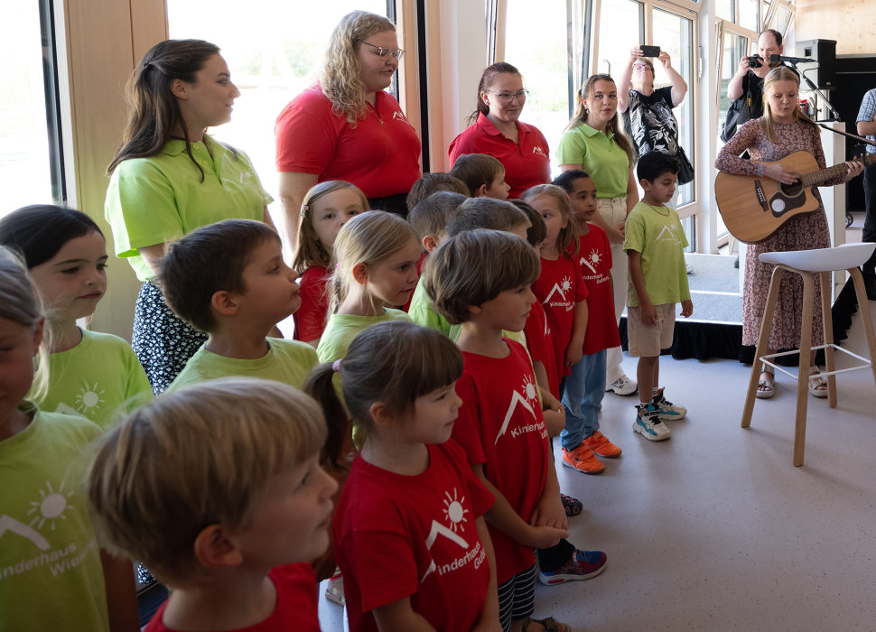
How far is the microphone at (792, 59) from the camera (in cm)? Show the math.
Opposite edges: (769, 56), (815, 61)
Real size across the line of sight ≈ 30.5 cm
Size in the image = √((815 − 769)² + (61 − 56)²) = 46 px
Focal length ≈ 770 px
Distance from the camera = focal length × real size ÷ size in the image = 770 × 30.5 ÷ 46 = 510.5 cm
